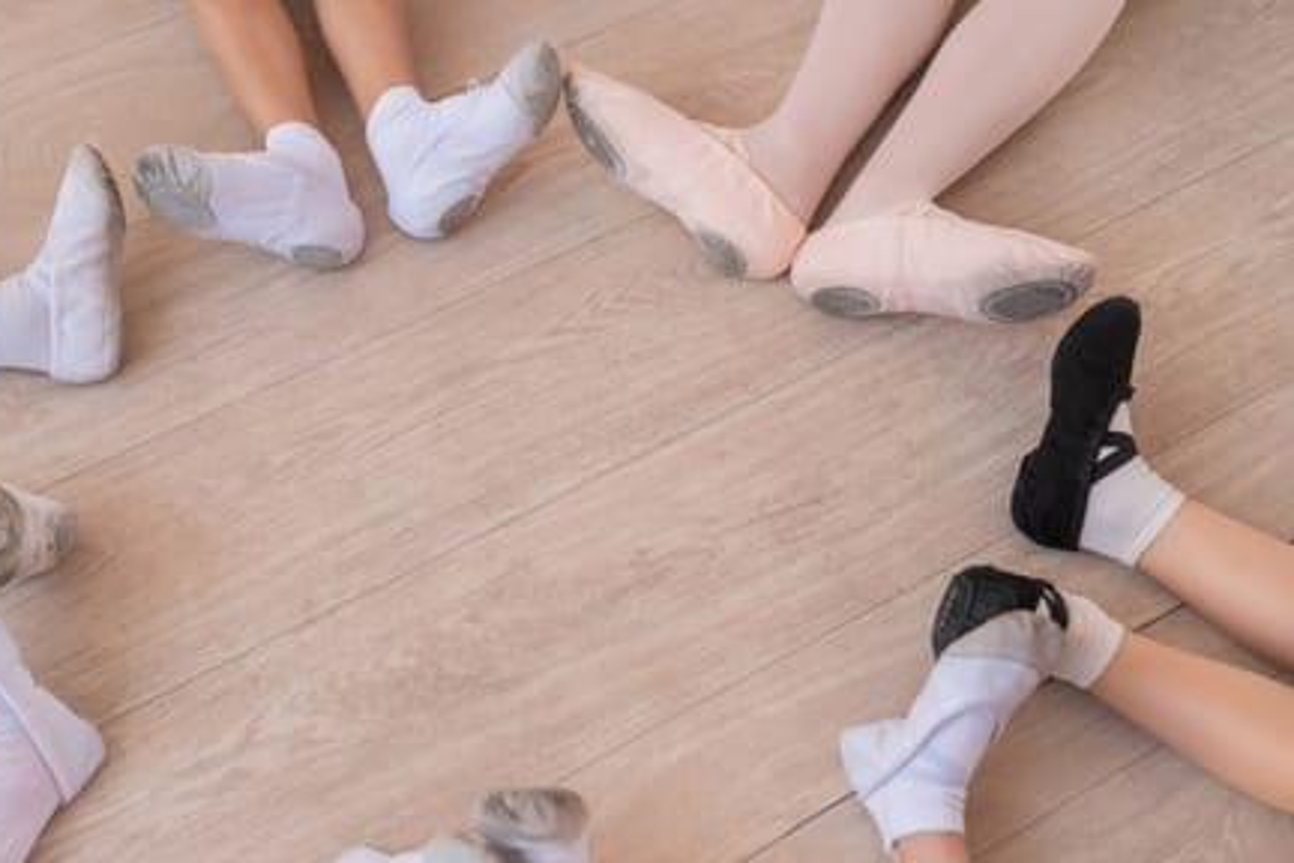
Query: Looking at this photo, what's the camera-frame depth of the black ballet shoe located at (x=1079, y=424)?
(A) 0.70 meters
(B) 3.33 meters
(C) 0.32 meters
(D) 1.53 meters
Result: D
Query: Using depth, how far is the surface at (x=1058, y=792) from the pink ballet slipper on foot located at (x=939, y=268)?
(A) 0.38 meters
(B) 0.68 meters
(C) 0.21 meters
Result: A
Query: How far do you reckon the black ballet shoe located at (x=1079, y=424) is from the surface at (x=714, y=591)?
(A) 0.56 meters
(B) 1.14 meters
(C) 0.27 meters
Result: C
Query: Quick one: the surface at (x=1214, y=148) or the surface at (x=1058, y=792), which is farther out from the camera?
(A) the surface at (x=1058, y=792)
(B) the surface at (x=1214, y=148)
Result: B
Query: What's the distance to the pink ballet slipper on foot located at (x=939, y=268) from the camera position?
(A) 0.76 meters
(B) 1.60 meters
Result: B
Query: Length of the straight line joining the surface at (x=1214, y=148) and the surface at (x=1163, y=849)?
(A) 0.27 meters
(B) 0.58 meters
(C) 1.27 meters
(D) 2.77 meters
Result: B
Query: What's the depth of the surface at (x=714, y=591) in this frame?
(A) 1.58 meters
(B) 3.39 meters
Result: A
